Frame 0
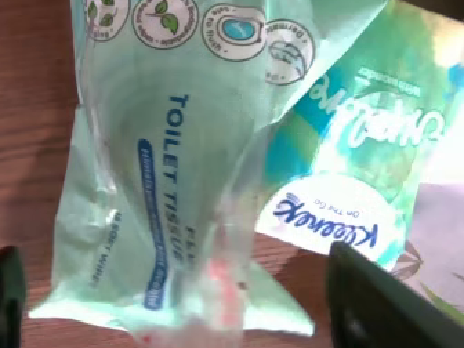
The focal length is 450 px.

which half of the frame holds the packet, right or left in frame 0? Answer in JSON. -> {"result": "right"}
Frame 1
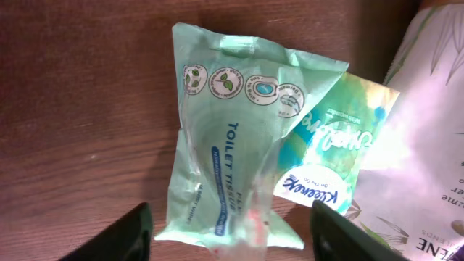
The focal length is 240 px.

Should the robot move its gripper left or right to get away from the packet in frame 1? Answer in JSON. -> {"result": "left"}
